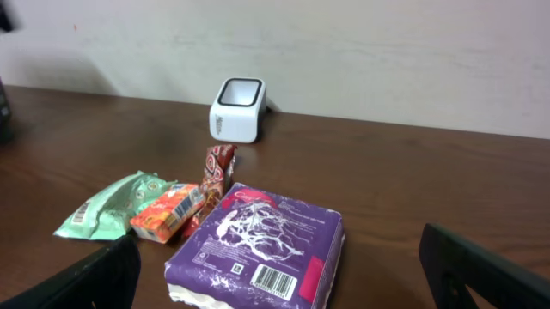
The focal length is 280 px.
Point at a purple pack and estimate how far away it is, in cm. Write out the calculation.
Pixel: (259, 245)
Edges: (189, 237), (335, 279)
Span in pixels = √((335 - 189)² + (279 - 237)²) = 152 px
Actual span ≈ 13.2 cm
Depth = focal length · actual span / span in pixels = 280 · 13.2 / 152 = 24.3 cm
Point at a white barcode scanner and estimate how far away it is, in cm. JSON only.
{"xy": [238, 109], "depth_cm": 46.6}
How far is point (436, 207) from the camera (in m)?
0.351
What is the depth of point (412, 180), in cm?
39.8
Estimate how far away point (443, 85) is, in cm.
49.8
